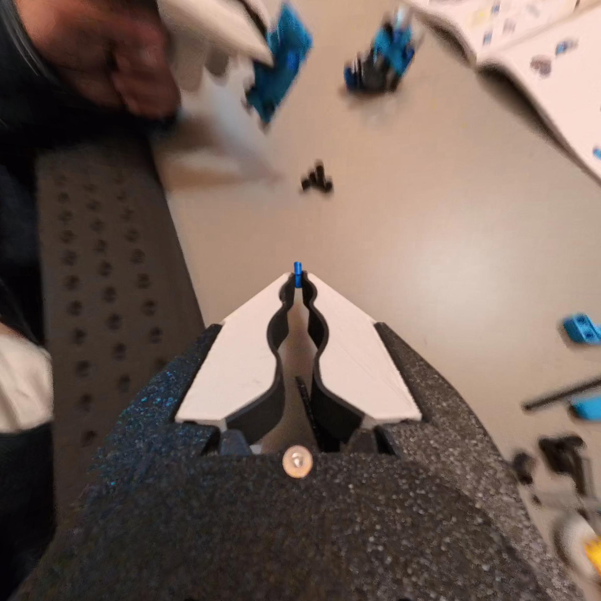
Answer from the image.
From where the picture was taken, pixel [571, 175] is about seven inches away.
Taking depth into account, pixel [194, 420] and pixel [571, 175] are ten inches apart.
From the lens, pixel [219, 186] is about nine inches away.
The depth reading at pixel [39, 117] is nine inches.
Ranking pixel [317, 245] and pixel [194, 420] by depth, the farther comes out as pixel [317, 245].
